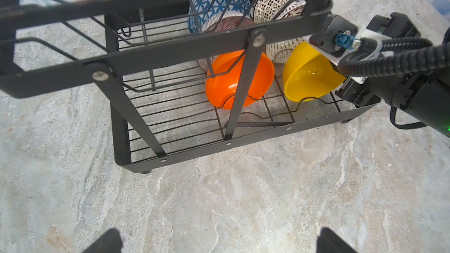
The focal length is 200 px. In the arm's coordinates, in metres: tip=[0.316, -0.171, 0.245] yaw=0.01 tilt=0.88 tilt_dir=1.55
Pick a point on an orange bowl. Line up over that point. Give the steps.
Orange bowl: pixel (221, 86)
Where the gripper would land: (212, 224)
Error right in the image ≈ 0.014 m
Error up in the image ≈ 0.193 m
Image right, in the arm's axes = (cos(yaw), sin(yaw)) = (cos(0.01), sin(0.01)) = (1.000, 0.010)
Image up, in the arm's axes = (-sin(yaw), cos(yaw)) = (-0.010, 1.000)
Move = error right × image right + error up × image up = 0.014 × (1.000, 0.010) + 0.193 × (-0.010, 1.000) = (0.012, 0.193) m
Target = tip + move = (0.316, -0.171) + (0.012, 0.193) = (0.328, 0.022) m
Distance to move = √(0.012² + 0.193²) = 0.193 m
Lined up to begin with (within 0.02 m)? 0.193 ≥ 0.02, so no
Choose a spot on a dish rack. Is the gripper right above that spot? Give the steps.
Dish rack: pixel (138, 51)
Where the gripper would land: (212, 224)
Error right in the image ≈ -0.043 m
Error up in the image ≈ 0.088 m
Image right, in the arm's axes = (cos(yaw), sin(yaw)) = (cos(0.01), sin(0.01)) = (1.000, 0.010)
Image up, in the arm's axes = (-sin(yaw), cos(yaw)) = (-0.010, 1.000)
Move = error right × image right + error up × image up = -0.043 × (1.000, 0.010) + 0.088 × (-0.010, 1.000) = (-0.044, 0.088) m
Target = tip + move = (0.316, -0.171) + (-0.044, 0.088) = (0.272, -0.083) m
Distance to move = √((-0.044)² + 0.088²) = 0.098 m
Lined up (within 0.02 m)? 0.098 ≥ 0.02, so no
